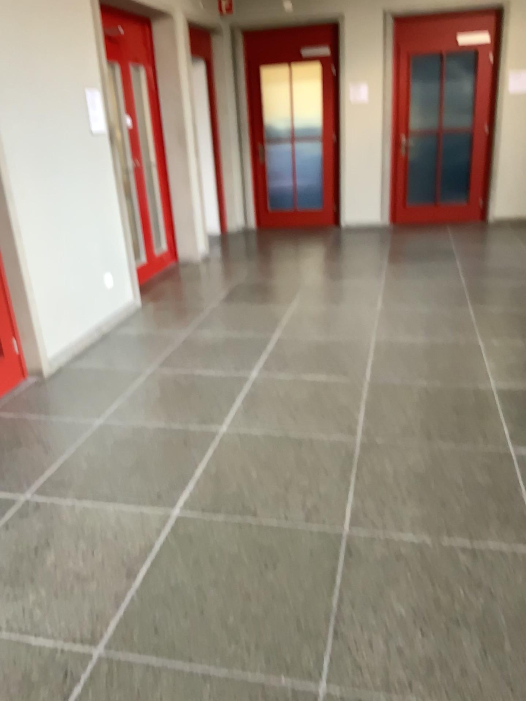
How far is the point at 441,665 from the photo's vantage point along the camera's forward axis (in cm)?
171

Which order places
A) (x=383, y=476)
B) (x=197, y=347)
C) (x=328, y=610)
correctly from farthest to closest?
(x=197, y=347) > (x=383, y=476) > (x=328, y=610)

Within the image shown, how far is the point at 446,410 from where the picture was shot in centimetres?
311

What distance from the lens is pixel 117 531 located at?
2.33 metres

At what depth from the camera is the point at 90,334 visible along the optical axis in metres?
4.38

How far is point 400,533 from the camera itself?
7.34 feet

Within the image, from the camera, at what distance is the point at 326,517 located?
2350 millimetres

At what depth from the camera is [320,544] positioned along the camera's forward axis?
2.20 meters

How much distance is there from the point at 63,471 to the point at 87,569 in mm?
714

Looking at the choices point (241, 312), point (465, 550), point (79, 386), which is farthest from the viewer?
point (241, 312)

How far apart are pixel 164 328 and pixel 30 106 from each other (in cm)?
177

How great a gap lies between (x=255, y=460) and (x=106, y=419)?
3.12 feet

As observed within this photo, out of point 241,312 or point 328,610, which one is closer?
point 328,610

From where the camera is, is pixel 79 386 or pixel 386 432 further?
pixel 79 386

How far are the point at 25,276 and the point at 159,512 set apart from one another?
6.18 feet

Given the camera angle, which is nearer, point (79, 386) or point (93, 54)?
point (79, 386)

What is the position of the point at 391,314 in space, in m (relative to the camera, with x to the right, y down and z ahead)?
(0.98, -0.26, 4.53)

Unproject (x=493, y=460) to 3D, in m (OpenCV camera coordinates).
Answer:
(1.03, 0.50, 2.67)

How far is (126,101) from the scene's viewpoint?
4938 mm

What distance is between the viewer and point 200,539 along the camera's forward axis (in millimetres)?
2260

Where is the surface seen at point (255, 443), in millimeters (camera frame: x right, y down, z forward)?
(-46, 468, 2902)

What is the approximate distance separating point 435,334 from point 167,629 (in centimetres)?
289

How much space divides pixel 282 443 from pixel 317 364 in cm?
98
